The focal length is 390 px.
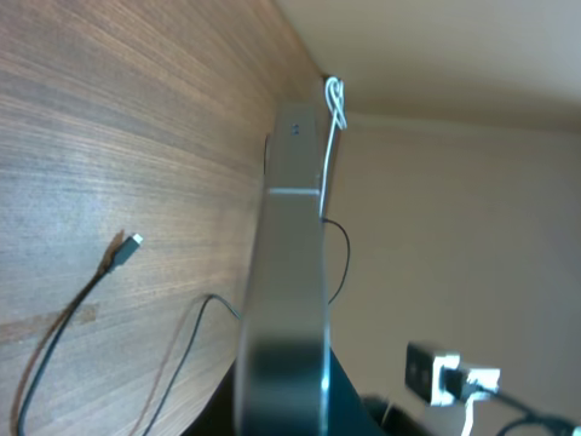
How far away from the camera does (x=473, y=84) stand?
2.302 ft

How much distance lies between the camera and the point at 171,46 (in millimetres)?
349

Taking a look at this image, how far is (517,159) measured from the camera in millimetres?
900

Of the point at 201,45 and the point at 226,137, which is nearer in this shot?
the point at 201,45

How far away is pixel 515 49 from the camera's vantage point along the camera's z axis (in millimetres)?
550

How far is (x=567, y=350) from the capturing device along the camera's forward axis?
2.821 feet

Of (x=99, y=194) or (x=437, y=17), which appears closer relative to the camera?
(x=99, y=194)

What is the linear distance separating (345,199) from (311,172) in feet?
3.056

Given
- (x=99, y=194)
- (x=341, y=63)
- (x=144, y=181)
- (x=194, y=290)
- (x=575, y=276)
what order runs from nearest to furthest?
(x=99, y=194) → (x=144, y=181) → (x=194, y=290) → (x=341, y=63) → (x=575, y=276)

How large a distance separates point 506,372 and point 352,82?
737 millimetres

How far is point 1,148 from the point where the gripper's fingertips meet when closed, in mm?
227

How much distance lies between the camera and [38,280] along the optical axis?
265 millimetres

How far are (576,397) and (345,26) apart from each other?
916 millimetres

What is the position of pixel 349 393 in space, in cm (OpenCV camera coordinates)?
(1.0, 3.0, 6.6)

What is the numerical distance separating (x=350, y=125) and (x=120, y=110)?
77.8cm

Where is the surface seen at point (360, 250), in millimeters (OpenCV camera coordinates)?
(177, 82, 1006)

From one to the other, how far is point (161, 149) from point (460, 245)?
78.2cm

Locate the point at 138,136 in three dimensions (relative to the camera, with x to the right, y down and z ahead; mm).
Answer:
(-129, -69, 331)

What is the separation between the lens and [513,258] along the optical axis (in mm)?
896

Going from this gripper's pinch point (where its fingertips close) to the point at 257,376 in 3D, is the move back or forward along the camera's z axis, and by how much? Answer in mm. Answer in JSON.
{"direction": "back", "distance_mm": 35}

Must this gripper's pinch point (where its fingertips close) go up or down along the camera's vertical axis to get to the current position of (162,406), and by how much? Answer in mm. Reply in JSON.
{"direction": "down", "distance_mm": 179}

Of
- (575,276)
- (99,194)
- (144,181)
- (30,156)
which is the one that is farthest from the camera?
(575,276)

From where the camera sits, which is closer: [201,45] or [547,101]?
[201,45]

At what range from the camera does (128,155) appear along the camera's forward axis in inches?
12.78

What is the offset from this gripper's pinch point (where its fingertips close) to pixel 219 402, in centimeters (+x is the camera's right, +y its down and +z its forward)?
(-1.0, -0.4, -3.2)

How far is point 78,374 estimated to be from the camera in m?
0.313

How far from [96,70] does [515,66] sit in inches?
23.47
